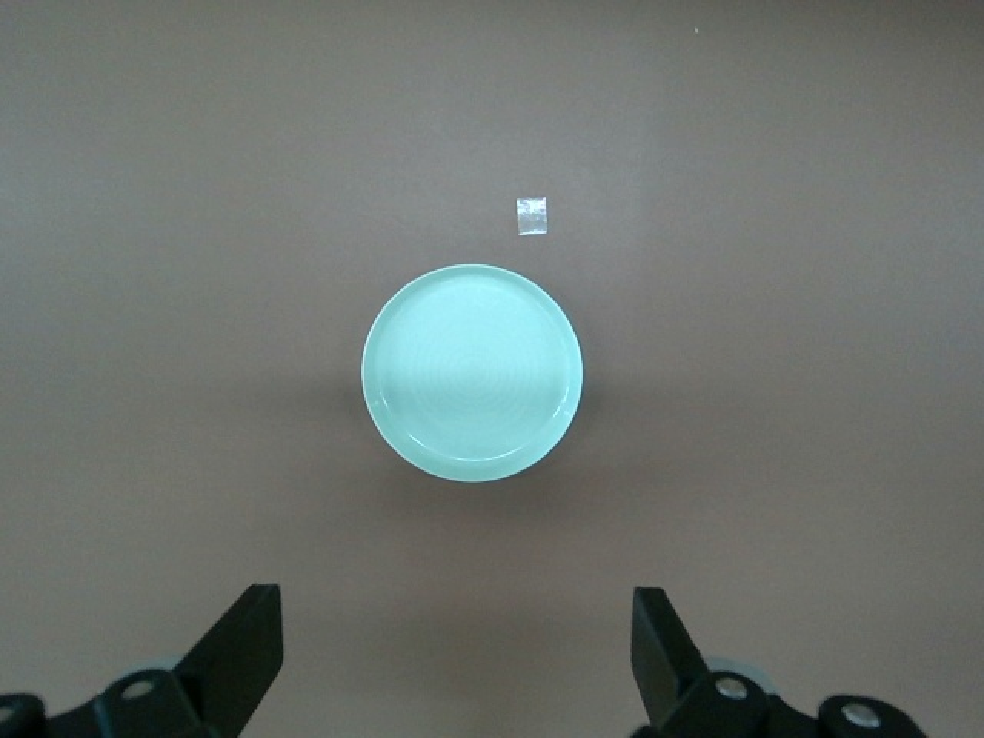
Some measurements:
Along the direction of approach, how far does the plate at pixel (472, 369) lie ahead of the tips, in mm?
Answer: 350 mm
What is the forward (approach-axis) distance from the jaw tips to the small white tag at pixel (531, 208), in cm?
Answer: 34.5 cm
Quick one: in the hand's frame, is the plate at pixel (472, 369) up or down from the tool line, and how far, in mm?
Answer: 37 mm up
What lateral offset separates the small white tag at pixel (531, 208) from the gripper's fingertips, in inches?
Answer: 1.5 in to the right
